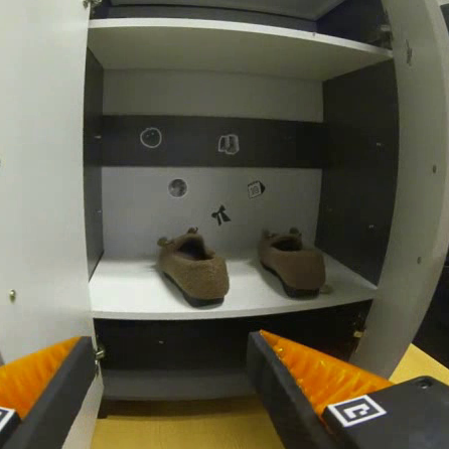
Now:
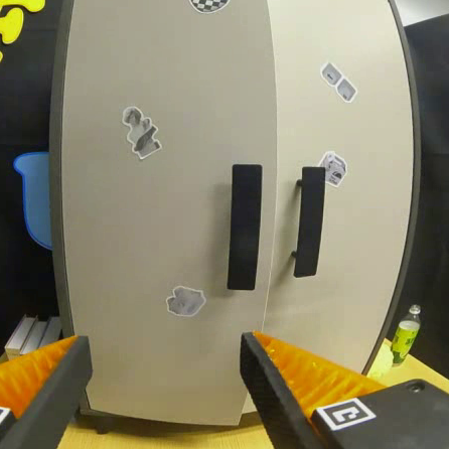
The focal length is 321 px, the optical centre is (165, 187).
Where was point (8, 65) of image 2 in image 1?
hidden
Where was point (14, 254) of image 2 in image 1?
hidden
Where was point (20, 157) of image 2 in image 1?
hidden
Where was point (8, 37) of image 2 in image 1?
hidden
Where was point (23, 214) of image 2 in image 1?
hidden
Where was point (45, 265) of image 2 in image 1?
hidden
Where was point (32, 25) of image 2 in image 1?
hidden
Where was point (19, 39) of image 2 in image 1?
hidden
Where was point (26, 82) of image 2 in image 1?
hidden
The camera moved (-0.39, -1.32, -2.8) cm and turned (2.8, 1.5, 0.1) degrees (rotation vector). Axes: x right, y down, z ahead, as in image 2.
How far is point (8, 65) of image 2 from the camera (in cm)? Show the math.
In image 1: hidden, so can't triangulate
Estimated depth ≈ 87.4 cm
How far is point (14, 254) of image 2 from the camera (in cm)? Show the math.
In image 1: hidden, so can't triangulate
Estimated depth ≈ 91.8 cm
